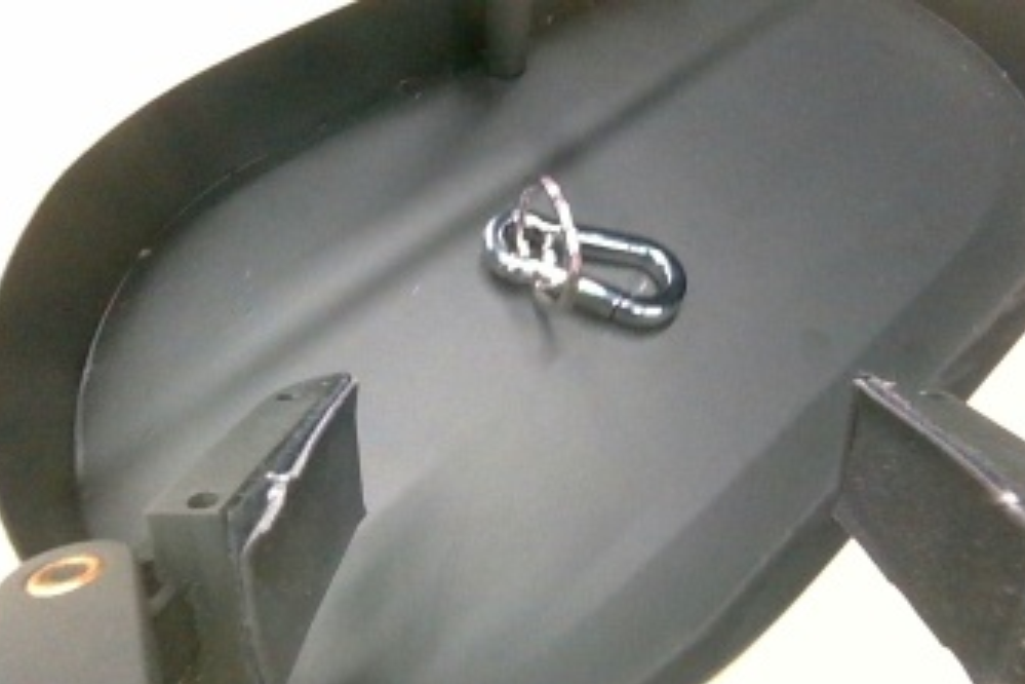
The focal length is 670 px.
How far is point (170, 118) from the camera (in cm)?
13.9
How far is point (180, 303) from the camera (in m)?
0.146
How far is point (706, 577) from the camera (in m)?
0.135
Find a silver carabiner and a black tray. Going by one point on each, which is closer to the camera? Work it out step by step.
Silver carabiner: at (546, 266), depth ≈ 16.2 cm
Black tray: at (878, 158), depth ≈ 19.6 cm
Comparison: 16.2 < 19.6
Closer to the camera: silver carabiner
